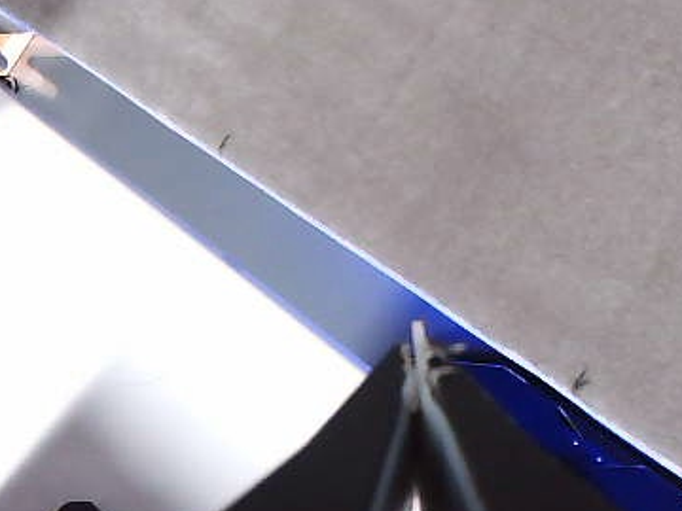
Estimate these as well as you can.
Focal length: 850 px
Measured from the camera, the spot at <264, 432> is 38.7cm away.
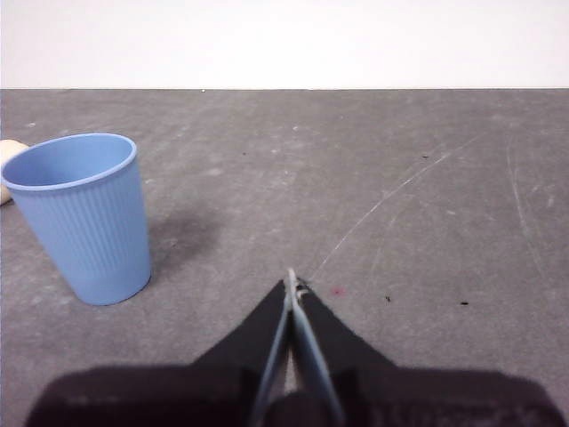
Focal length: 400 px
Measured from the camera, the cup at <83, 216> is 24.3cm away.
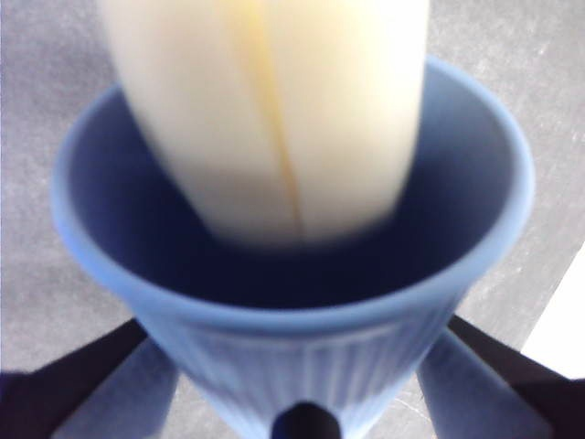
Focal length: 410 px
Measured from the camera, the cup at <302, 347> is 6.0cm away.
